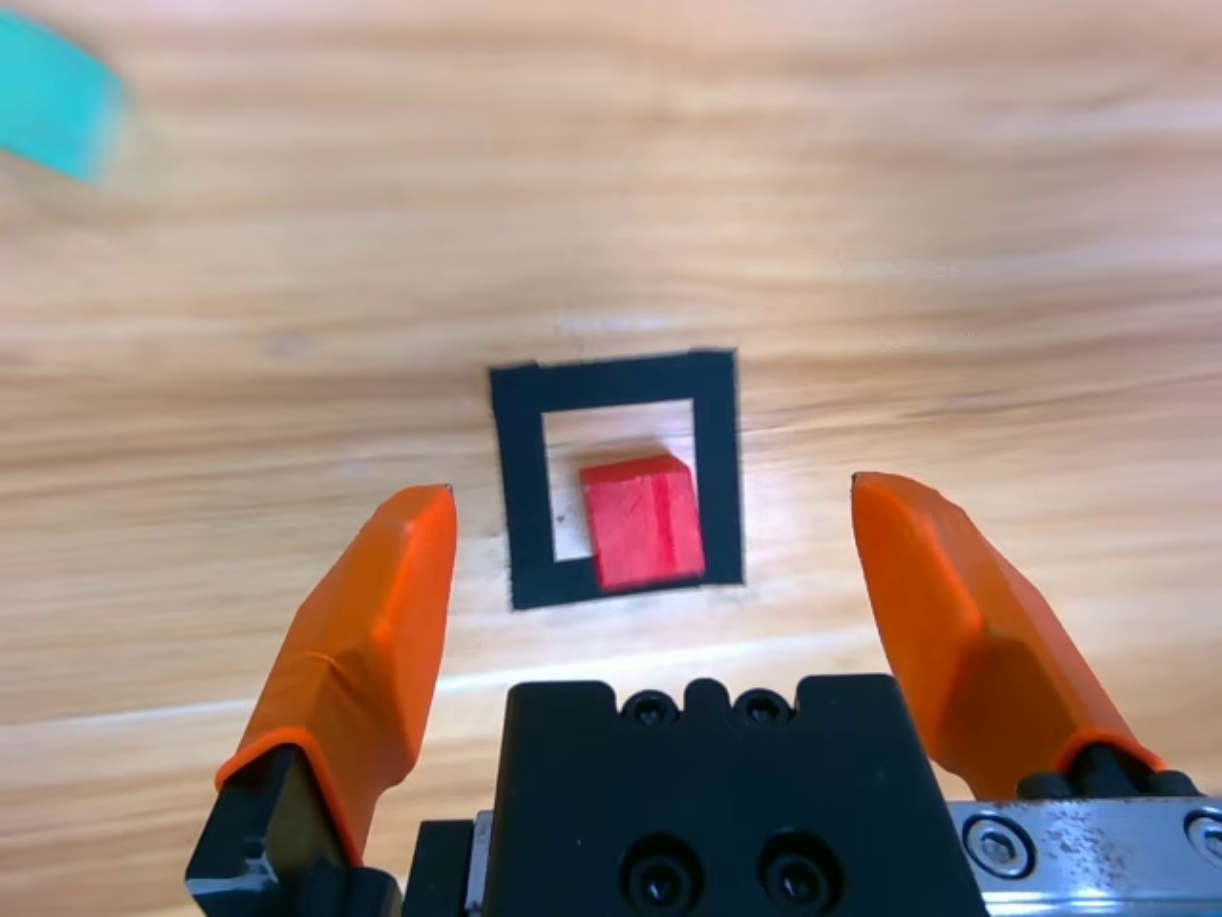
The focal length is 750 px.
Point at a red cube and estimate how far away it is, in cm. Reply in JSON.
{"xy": [640, 522], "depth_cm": 28.3}
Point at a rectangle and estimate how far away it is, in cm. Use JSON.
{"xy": [716, 480], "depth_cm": 32.1}
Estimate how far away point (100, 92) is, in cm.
27.0
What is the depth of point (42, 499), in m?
0.293
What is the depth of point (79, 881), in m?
0.316
